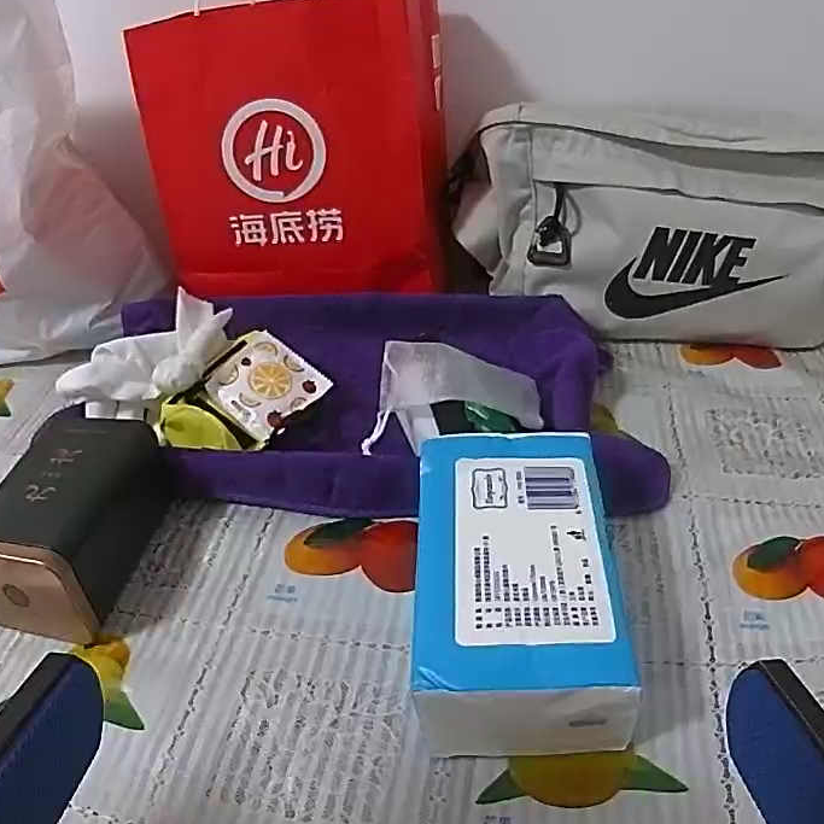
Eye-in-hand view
- With image rows numbered from the top starting at zero, is the row number of the white pouch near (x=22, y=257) smaller than that of the blue tissue pack?
- yes
- If this photo were mirrored left-to-right, would the blue tissue pack then appear to the right of the white pouch?
- no
- If this picture were rotated 90 degrees clockwise, which of the blue tissue pack or the white pouch would be further left?
- the blue tissue pack
- Moving straight at a fixed speed, which of the white pouch or the blue tissue pack would take the camera more seconds to touch?
- the white pouch
- If the blue tissue pack rolls and bumps the white pouch, does the white pouch get pushed left or right as the camera sees it?
- left
